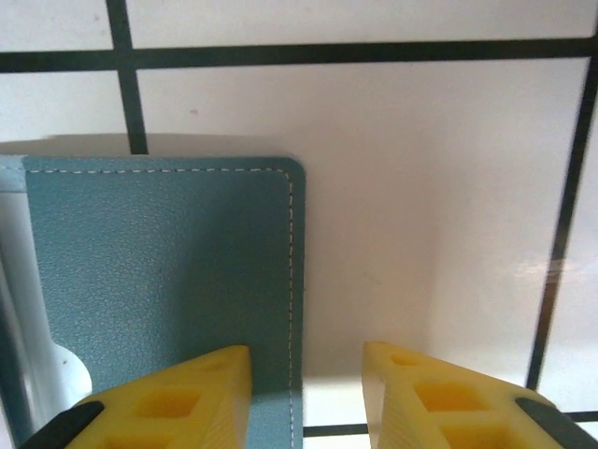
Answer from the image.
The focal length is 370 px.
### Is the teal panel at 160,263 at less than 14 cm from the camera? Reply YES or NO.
YES.

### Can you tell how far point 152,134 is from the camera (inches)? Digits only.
3.1

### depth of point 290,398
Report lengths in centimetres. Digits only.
9.9

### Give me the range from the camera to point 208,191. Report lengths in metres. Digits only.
0.082

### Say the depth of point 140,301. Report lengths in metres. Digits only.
0.089

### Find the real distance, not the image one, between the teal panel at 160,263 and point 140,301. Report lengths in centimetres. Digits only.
1.1

